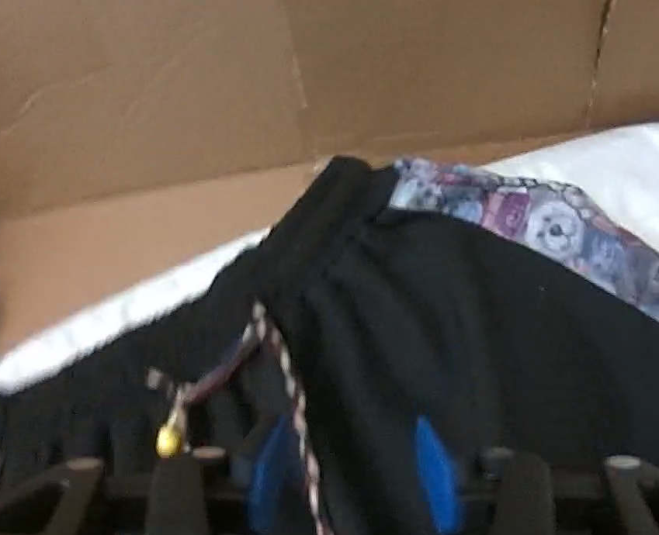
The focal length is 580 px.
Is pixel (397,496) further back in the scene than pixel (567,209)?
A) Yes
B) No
B
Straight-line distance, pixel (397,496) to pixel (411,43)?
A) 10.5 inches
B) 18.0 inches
A
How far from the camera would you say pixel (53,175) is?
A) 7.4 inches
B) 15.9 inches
B
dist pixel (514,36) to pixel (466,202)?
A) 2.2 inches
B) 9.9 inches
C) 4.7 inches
C
